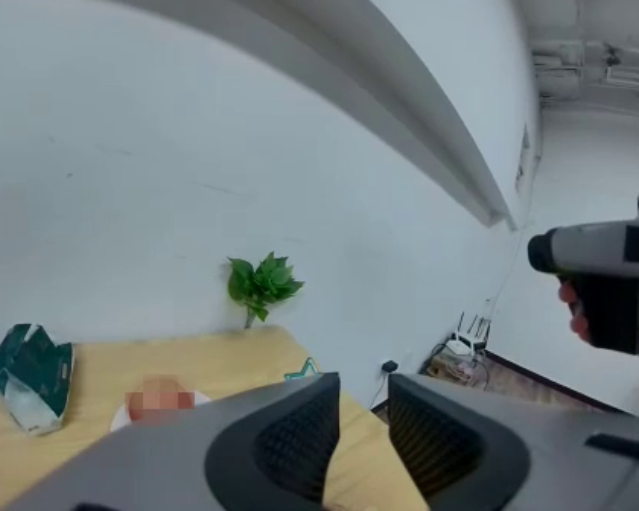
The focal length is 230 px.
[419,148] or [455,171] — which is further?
[455,171]

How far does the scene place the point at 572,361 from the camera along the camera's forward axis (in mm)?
1315

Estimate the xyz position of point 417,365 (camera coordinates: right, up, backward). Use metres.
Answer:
(0.660, -0.779, -1.398)

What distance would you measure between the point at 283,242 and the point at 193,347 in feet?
1.01

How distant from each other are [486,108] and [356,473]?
1.24 metres

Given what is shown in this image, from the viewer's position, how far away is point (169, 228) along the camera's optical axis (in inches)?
16.42

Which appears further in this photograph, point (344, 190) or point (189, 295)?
point (344, 190)

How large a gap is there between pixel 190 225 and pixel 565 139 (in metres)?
3.44

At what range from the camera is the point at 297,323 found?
0.66 metres

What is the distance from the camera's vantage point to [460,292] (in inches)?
60.37

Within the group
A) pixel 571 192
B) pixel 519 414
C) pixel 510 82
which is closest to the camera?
pixel 519 414

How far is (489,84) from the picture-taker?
701 mm

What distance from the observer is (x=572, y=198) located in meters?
1.49

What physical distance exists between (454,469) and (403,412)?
0.04 meters

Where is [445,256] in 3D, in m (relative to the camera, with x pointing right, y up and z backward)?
(0.703, -0.002, -1.165)

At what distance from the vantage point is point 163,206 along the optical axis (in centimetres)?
40.0

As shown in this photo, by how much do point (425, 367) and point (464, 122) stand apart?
1654mm

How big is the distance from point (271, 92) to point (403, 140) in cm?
48.8

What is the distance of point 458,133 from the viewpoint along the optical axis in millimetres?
701

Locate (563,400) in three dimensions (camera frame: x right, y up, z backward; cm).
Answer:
(236.0, -149.9, -124.0)

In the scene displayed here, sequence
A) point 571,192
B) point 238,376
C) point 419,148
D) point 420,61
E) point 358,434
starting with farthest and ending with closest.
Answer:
point 571,192
point 419,148
point 420,61
point 238,376
point 358,434

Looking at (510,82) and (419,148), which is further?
(510,82)

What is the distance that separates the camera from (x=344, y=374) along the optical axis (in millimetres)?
880
